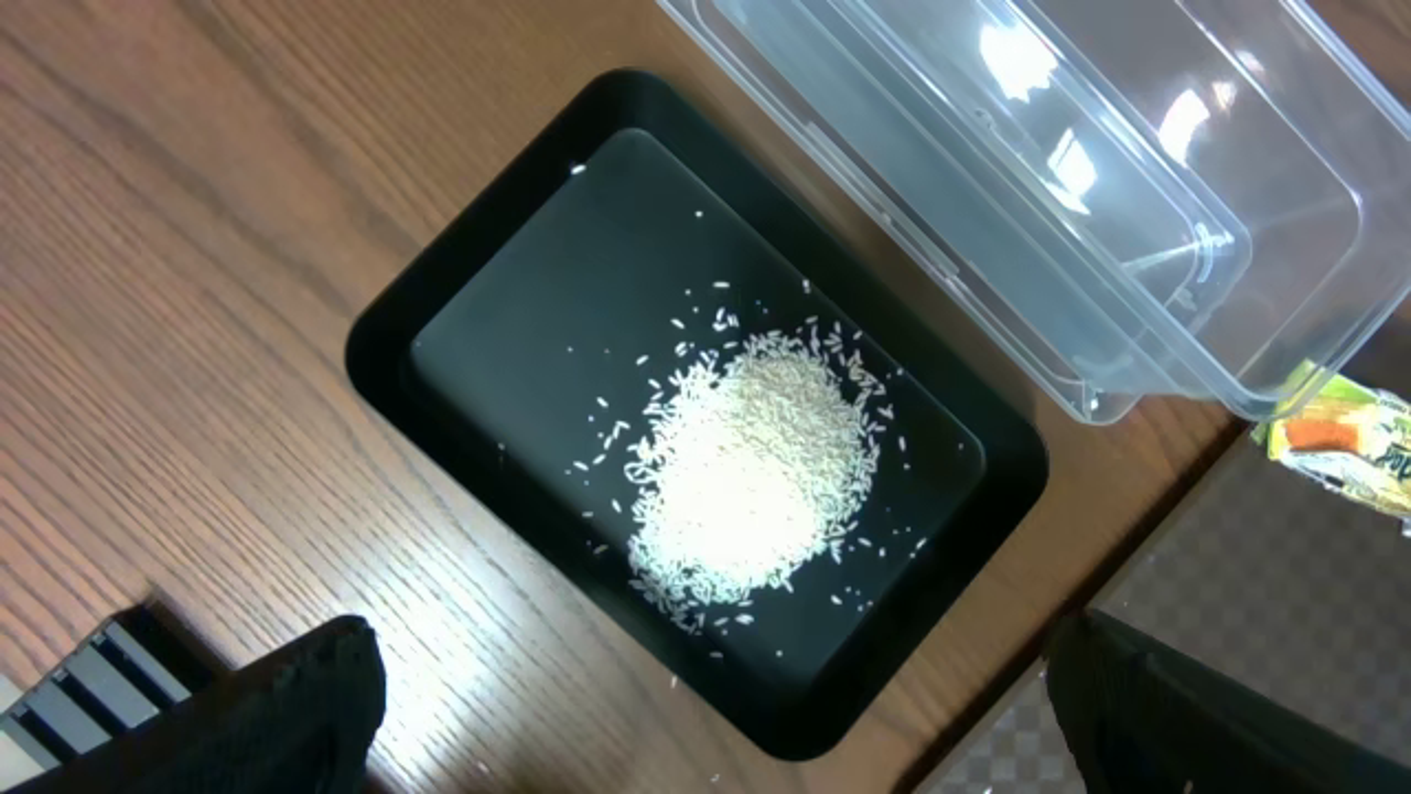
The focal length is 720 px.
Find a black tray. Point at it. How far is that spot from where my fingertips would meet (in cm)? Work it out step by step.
Where the fingertips would meet: at (703, 652), depth ~ 9.5 cm
Black tray: at (629, 217), depth ~ 34.8 cm
Forward = object depth - fingertip depth = 34.8 - 9.5 = 25.3 cm
Right of the fingertips ~ -3.9 cm
Down from the fingertips ~ -12.2 cm
Distance = sqrt(forward**2 + right**2 + down**2) = sqrt(25.3**2 + (-3.9)**2 + (-12.2)**2) = 28.4 cm
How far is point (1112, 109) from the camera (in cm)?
36.9
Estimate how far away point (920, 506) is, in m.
0.355
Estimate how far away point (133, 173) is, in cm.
32.9
